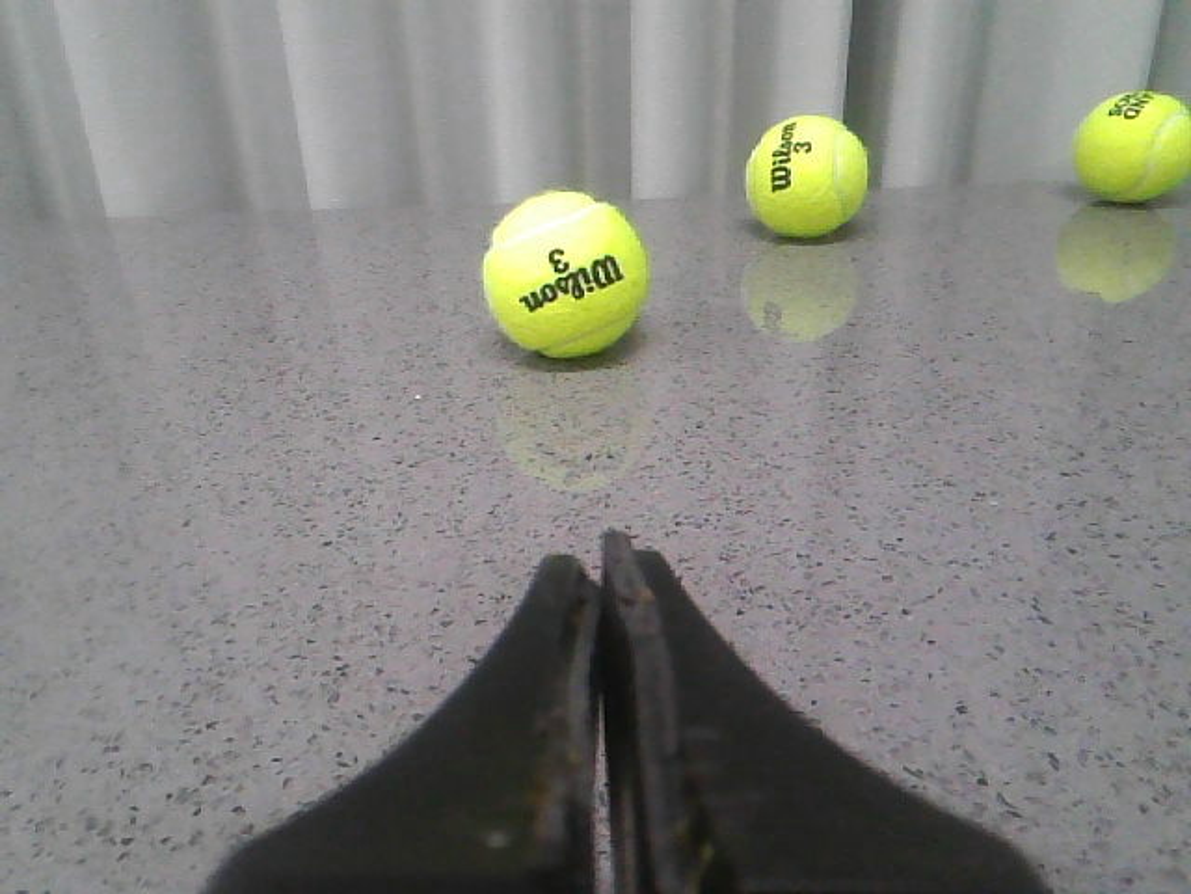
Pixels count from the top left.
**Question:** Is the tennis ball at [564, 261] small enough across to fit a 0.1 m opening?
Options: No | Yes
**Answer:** Yes

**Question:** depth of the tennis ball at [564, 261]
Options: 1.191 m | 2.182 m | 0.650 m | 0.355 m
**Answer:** 0.355 m

